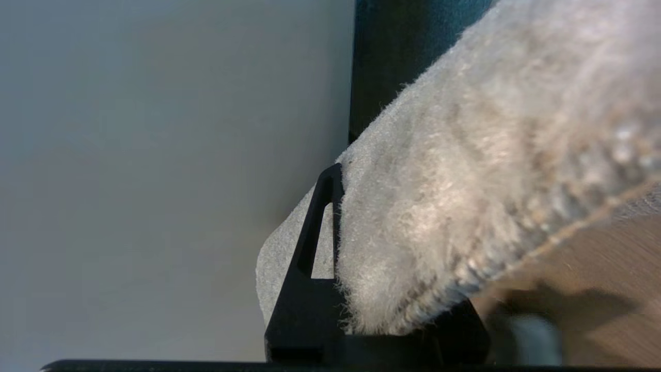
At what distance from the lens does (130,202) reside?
18.4 centimetres

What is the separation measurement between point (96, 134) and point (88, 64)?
0.032m

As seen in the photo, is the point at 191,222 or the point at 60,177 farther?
the point at 191,222

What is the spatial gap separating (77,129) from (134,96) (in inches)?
1.14

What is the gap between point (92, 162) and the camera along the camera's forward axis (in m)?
0.161

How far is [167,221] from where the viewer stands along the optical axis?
0.676 ft

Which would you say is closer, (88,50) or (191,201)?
(88,50)

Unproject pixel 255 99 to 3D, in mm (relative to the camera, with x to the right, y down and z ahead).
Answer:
(-46, -53, 199)

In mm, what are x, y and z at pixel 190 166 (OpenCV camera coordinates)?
(-84, -12, 197)

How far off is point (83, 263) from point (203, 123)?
0.105 m

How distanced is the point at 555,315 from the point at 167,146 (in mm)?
387

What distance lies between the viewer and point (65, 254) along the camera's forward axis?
0.178 meters

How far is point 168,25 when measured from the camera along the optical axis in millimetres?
151

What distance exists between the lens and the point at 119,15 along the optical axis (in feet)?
0.452

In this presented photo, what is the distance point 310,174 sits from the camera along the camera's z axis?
0.872ft

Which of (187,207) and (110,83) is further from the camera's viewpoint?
(187,207)

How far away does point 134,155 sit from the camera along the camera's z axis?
6.77 inches

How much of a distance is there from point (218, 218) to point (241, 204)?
1.8 cm

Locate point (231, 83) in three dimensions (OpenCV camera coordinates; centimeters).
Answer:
(-5.7, -5.8, 18.5)

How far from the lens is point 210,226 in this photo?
229 mm
